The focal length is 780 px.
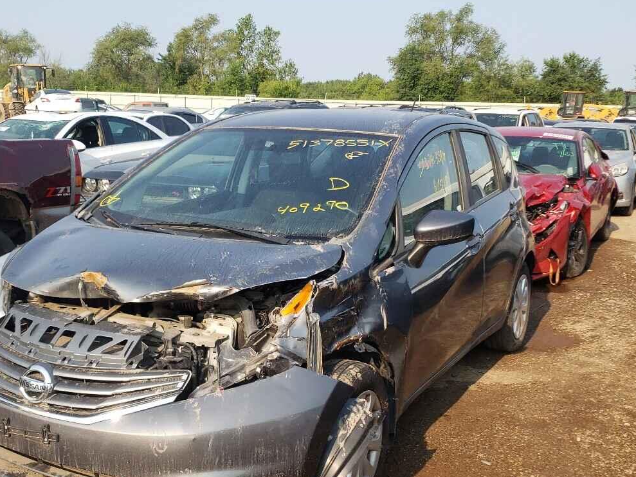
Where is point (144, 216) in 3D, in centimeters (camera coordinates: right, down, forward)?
(-94, -12, 418)

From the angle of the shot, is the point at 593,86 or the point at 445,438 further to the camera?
the point at 593,86

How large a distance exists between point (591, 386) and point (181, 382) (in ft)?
12.0

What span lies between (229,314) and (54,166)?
361cm

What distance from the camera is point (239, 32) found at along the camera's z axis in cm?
7174

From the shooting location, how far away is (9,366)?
3218 millimetres

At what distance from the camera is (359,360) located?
358cm

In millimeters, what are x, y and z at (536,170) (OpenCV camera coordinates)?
(2643, -821, 9693)

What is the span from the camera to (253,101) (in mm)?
36293

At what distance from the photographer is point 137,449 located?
9.39ft

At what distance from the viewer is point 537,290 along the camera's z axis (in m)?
8.63

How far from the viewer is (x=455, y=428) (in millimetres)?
4738

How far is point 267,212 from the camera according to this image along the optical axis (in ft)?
13.2

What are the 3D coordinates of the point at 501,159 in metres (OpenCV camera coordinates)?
(1.38, -0.59, 6.01)

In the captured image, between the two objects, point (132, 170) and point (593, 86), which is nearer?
point (132, 170)

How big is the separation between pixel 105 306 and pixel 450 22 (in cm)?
7480

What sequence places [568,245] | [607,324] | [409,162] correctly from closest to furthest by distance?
1. [409,162]
2. [607,324]
3. [568,245]

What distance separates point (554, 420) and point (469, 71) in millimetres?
69606

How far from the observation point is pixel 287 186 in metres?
4.25

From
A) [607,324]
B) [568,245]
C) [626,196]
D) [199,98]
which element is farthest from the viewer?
[199,98]

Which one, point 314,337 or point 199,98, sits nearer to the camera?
point 314,337

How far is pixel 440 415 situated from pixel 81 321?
99.1 inches

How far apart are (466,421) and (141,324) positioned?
7.91 ft
